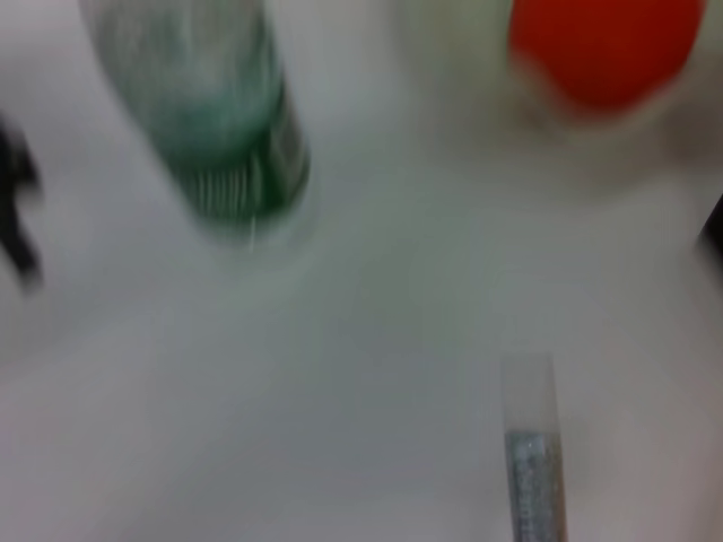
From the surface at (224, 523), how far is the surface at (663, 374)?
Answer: 7.3 inches.
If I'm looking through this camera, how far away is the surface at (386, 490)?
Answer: 10.6 inches.
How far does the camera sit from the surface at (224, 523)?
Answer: 10.6 inches.
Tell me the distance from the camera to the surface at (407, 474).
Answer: 10.6 inches.
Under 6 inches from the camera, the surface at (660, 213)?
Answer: No.
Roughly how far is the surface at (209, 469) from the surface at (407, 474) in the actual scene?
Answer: 3.2 inches.
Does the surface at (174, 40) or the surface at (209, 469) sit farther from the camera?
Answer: The surface at (209, 469).
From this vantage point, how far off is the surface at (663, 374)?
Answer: 10.9 inches.
